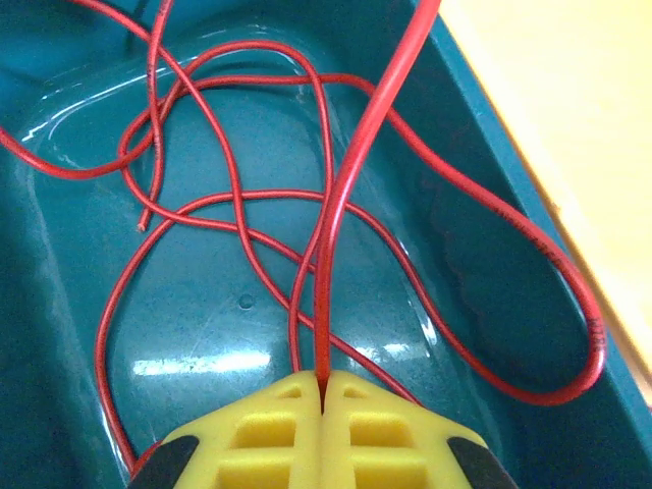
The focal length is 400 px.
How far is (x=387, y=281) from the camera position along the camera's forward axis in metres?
0.154

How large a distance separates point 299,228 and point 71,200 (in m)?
0.090

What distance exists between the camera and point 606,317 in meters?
0.096

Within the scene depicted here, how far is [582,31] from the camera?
176mm

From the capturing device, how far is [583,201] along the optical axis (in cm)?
16.3

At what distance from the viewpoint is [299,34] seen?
0.541 feet

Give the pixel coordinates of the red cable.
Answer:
(326, 255)

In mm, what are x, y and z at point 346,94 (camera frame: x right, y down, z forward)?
(11, -61, 160)

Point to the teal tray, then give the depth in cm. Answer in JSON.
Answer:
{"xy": [489, 265], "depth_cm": 11.9}

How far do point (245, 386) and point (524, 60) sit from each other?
0.586 feet

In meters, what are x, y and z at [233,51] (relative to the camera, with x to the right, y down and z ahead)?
(-0.036, -0.083, 0.169)

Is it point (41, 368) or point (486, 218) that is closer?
point (486, 218)

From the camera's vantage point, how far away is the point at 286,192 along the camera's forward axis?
15.7cm

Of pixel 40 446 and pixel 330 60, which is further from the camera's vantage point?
pixel 330 60

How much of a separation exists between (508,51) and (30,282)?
0.703ft

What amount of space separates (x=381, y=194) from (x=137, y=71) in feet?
0.367

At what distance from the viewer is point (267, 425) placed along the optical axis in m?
0.073

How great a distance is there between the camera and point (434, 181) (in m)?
0.129

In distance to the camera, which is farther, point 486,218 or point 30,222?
point 30,222

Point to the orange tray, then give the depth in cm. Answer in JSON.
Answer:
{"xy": [571, 112], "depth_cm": 16.9}
